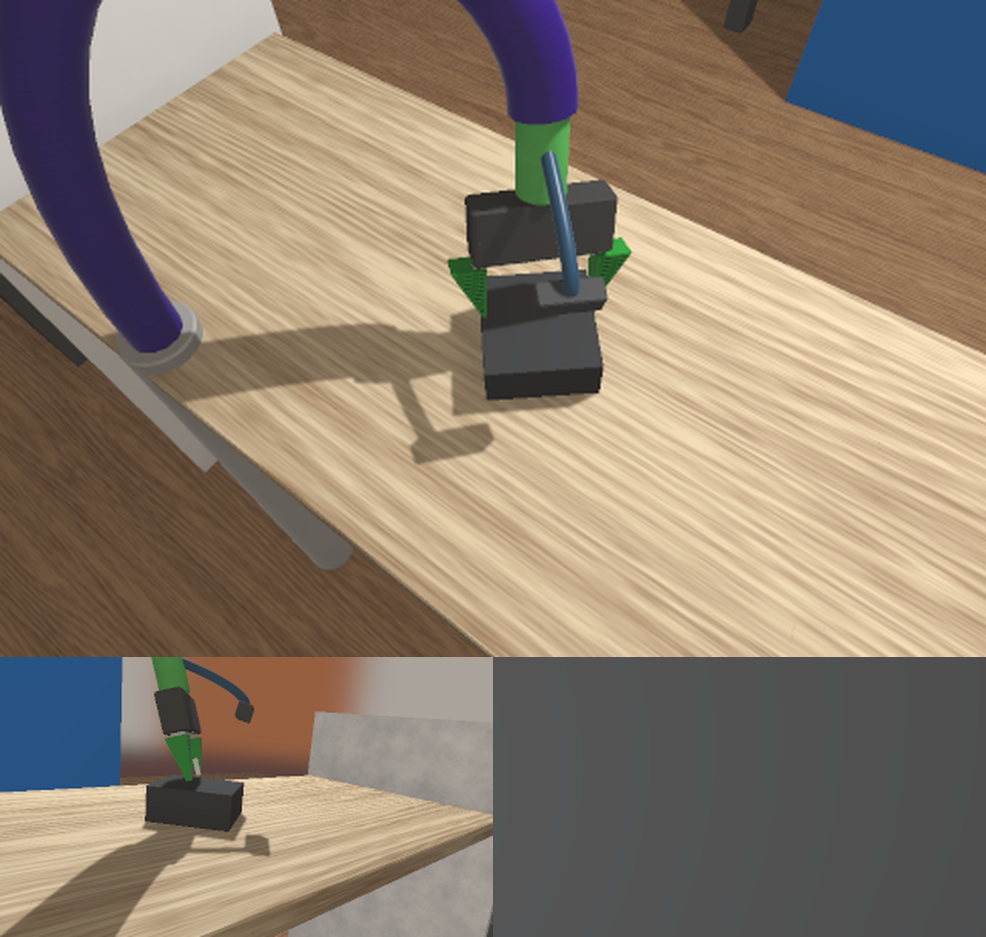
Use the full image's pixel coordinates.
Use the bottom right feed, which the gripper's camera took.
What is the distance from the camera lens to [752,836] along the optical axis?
106mm

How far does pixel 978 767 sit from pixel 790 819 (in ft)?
0.10

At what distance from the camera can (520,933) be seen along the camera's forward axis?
0.10 meters

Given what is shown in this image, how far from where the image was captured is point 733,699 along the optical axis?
3.98 inches

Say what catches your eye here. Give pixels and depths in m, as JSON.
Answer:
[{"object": "box", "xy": [702, 840], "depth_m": 0.105}]

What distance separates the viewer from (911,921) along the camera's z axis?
114 mm

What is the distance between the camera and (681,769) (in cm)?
10.2

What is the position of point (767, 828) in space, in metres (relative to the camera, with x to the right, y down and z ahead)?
(0.004, 0.005, 0.106)

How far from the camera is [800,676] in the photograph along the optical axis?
102 mm

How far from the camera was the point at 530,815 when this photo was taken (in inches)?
3.94

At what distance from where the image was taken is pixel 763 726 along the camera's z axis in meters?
0.10

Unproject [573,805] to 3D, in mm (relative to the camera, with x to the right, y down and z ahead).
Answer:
(-25, 1, 101)
